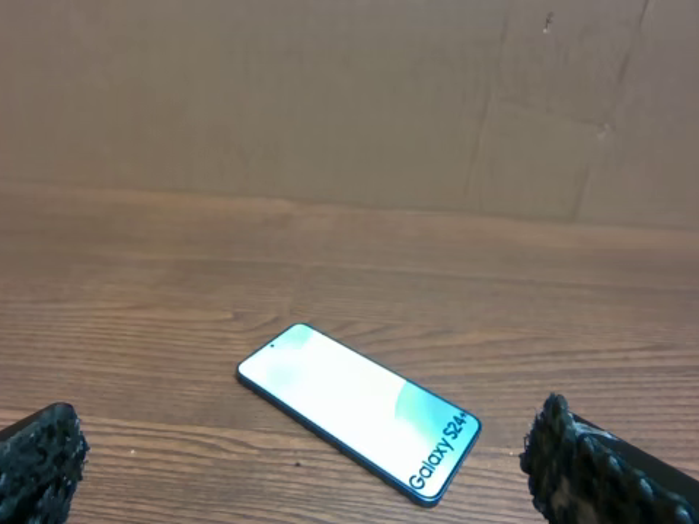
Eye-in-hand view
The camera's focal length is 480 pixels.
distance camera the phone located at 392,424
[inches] 12in
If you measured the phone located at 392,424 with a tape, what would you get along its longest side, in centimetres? 15cm
